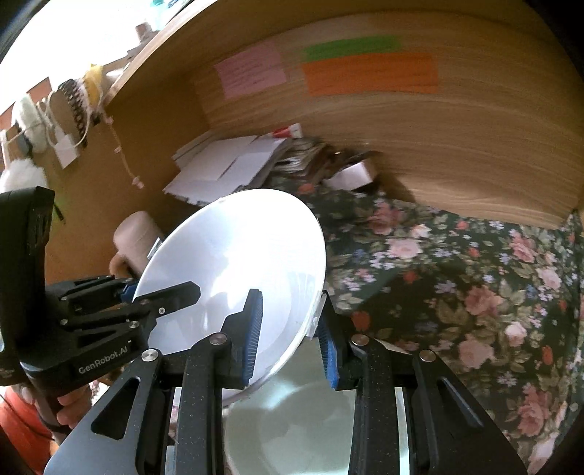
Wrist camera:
How much depth separates pixel (x=206, y=310) from pixel (x=392, y=175)? -> 18.4 centimeters.
How far away does the green bowl located at (x=310, y=431) sit from the point where this was shot? -> 15.8 centimeters.
Which of these is closer to the viewer: pixel (x=386, y=273) or the white bowl located at (x=237, y=278)? -> The white bowl located at (x=237, y=278).
